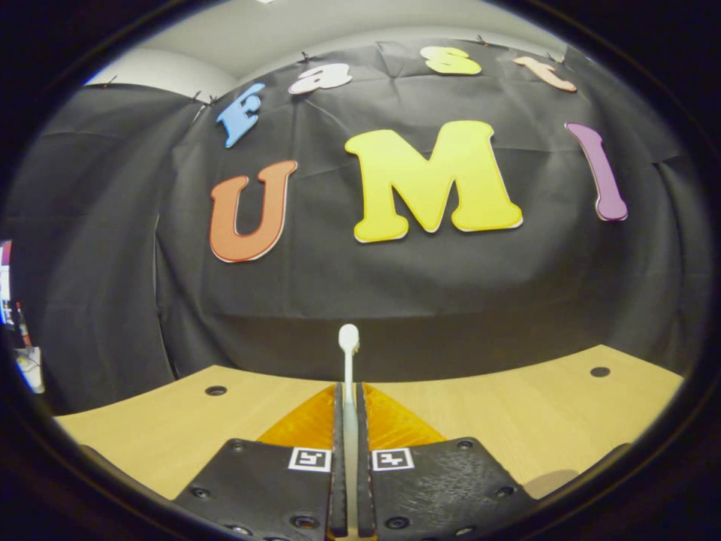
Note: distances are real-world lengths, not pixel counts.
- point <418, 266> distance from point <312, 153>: 42 cm
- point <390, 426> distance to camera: 9 cm
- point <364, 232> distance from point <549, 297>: 43 cm
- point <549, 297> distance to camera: 38 cm
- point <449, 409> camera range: 35 cm
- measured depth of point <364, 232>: 51 cm
